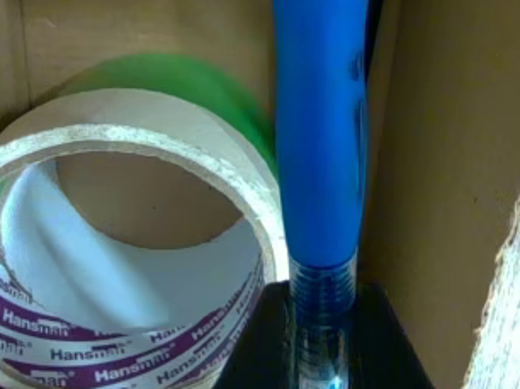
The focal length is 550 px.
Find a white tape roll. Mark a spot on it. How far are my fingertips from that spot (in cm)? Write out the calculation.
Where the fingertips would meet: pixel (327, 312), depth: about 9.5 cm
White tape roll: pixel (90, 320), depth: about 17.4 cm
Ahead = object depth - fingertip depth = 17.4 - 9.5 = 7.9 cm
Right of the fingertips: about -7.6 cm
Down from the fingertips: about 3.1 cm
Total distance = sqrt(ahead^2 + right^2 + down^2) = sqrt(7.9^2 + (-7.6)^2 + 3.1^2) = 11.4 cm
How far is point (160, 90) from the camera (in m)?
0.192
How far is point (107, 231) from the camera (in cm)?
21.4
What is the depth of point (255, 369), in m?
0.064
